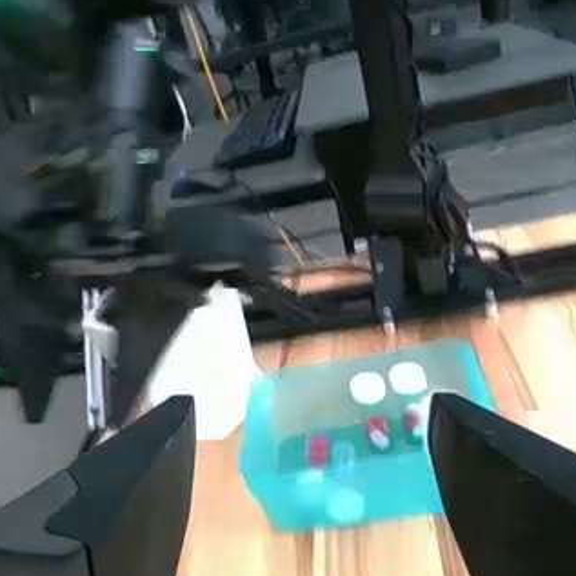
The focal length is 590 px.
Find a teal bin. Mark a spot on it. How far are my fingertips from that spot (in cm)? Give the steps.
Where the fingertips would meet: at (321, 416), depth ≈ 10.9 cm
Teal bin: at (327, 478), depth ≈ 40.1 cm
Forward = object depth − fingertip depth = 40.1 − 10.9 = 29.2 cm
Right of the fingertips ≈ 3.3 cm
Down from the fingertips ≈ 9.3 cm
Straight-line distance = √(forward² + right² + down²) = √(29.2² + 3.3² + 9.3²) = 30.8 cm
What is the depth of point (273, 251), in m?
0.273
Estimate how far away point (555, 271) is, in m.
0.620
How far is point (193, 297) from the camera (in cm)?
28.4
